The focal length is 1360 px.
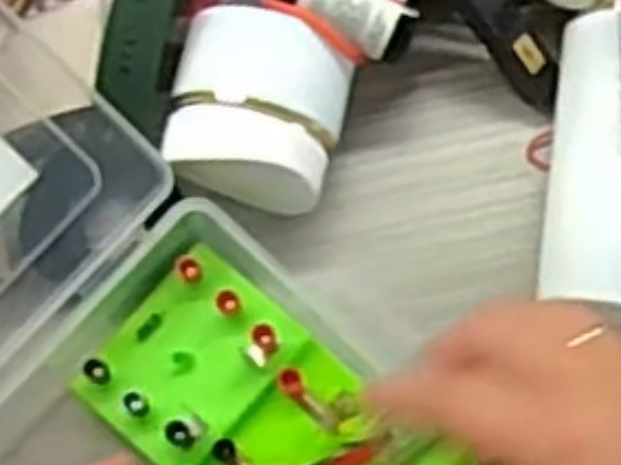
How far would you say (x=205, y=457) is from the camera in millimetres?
498

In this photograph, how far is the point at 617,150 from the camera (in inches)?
19.89

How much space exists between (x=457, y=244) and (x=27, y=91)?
17.4 centimetres

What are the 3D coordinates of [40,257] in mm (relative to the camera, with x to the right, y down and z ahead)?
(-100, 10, 510)

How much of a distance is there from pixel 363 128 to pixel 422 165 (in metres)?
0.033

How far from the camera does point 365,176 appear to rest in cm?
55.6

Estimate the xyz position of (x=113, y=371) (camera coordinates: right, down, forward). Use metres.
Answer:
(-0.074, 0.052, 0.512)

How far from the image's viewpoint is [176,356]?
0.509m

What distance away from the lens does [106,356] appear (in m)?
0.511

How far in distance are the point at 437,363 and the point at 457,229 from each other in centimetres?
13.7

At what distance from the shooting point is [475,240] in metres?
0.523

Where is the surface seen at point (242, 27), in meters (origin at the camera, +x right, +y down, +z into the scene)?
(-0.024, -0.074, 0.498)

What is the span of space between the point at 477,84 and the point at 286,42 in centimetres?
10.6

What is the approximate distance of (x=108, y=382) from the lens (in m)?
0.511

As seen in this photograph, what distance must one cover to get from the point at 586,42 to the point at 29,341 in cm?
23.3

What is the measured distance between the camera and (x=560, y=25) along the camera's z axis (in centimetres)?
52.7

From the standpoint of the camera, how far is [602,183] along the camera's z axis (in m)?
0.505

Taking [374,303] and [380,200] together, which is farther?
[380,200]

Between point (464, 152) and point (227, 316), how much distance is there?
121 millimetres
